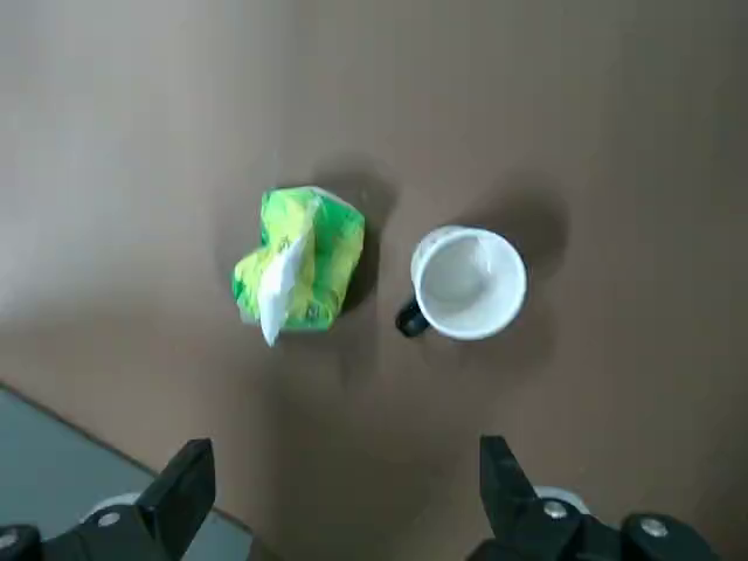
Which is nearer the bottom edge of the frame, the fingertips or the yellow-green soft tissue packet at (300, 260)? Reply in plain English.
The fingertips are closer to the bottom edge than the yellow-green soft tissue packet at (300, 260).
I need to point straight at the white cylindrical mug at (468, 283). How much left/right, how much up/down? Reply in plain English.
104 millimetres to the right and 17 millimetres up, then it's aligned.
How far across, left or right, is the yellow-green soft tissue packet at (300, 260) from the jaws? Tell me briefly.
Estimate: 57 millimetres to the left.
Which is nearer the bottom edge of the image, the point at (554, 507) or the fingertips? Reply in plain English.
The point at (554, 507) is nearer the bottom of the image than the fingertips.
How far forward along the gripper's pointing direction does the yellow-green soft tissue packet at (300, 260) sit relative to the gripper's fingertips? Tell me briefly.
Looks like 242 millimetres.
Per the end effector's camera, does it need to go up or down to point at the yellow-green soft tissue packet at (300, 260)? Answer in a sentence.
Move up in the image.
